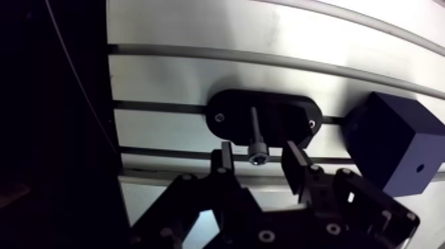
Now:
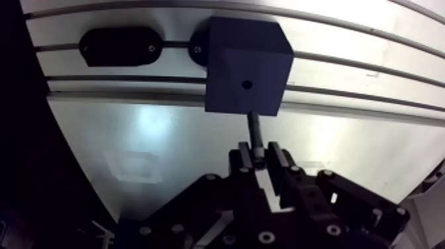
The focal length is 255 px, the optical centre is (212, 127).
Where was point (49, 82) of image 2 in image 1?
[123, 155]
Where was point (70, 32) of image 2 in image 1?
[188, 88]
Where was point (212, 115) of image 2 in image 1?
hidden
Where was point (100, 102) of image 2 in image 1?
hidden
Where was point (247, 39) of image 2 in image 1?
[423, 121]
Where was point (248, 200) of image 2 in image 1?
on the gripper
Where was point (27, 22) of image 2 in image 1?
[110, 57]
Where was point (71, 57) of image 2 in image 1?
[176, 125]
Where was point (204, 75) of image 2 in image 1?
[342, 155]
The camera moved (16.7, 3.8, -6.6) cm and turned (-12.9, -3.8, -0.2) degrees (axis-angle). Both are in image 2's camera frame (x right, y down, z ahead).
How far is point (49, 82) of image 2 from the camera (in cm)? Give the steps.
Same point in image 1: (123, 155)
Lens distortion: too large to triangulate
Depth by eye ≈ 31.3 cm
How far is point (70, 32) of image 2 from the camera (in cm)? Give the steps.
Same point in image 1: (188, 88)
Lens distortion: too large to triangulate
Depth by eye ≈ 25.9 cm
